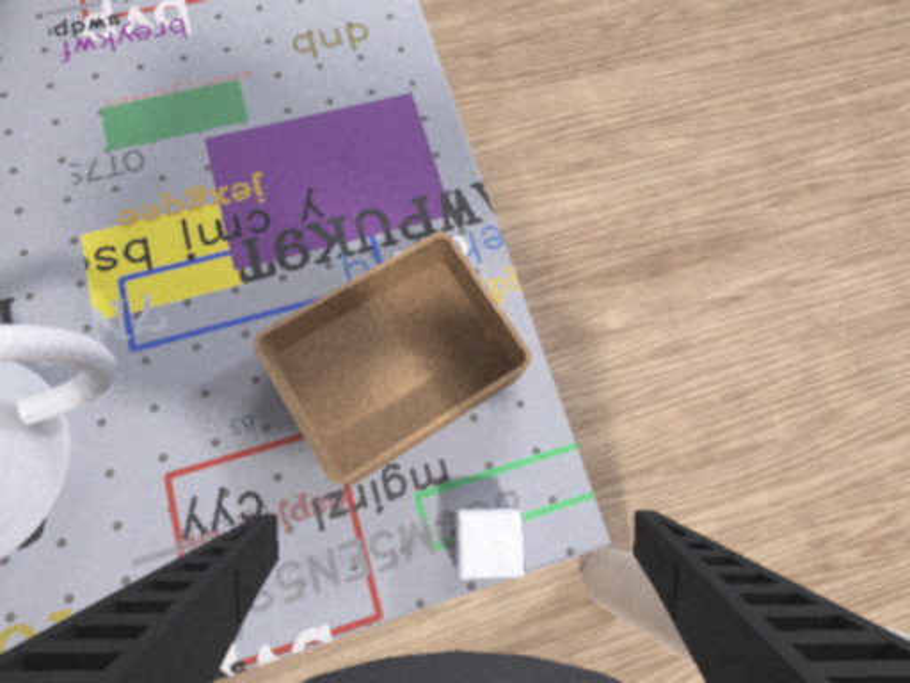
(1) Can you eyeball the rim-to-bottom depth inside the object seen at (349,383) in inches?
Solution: 1 inch
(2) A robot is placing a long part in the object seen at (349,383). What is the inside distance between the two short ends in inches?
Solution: 3 inches
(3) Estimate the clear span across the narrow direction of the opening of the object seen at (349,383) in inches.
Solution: 2 inches
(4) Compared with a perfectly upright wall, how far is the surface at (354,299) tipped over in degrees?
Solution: 1 deg
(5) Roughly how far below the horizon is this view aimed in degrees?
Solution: 75 deg
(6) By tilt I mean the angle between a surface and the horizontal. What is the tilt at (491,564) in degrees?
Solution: 1 deg
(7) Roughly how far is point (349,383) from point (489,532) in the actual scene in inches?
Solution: 3 inches
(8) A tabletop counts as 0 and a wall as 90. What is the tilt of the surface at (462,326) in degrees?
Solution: 0 deg
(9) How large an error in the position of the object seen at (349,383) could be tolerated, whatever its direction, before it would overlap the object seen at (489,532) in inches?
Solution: 1 inch
